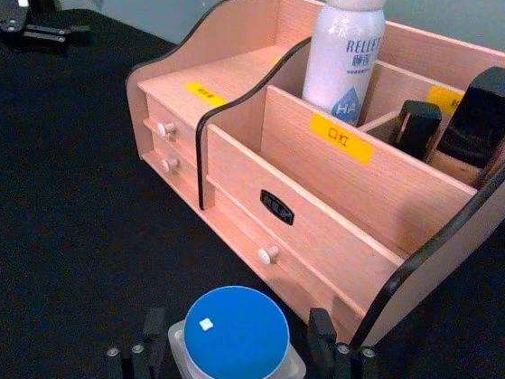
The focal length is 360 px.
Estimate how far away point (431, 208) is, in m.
0.200
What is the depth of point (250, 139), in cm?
29.6
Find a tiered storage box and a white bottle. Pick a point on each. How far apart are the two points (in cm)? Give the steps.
Tiered storage box: pixel (360, 215), depth ≈ 24.7 cm
White bottle: pixel (348, 53), depth ≈ 22.1 cm
Gap across the image ≈ 10.3 cm
Depth gap = 24.7 - 22.1 = 2.6 cm
Distance = sqrt(gap across the image^2 + depth gap^2) = sqrt(10.3^2 + 2.6^2) = 10.6 cm
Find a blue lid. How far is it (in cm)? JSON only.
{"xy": [238, 337], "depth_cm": 17.0}
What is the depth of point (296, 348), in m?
0.235
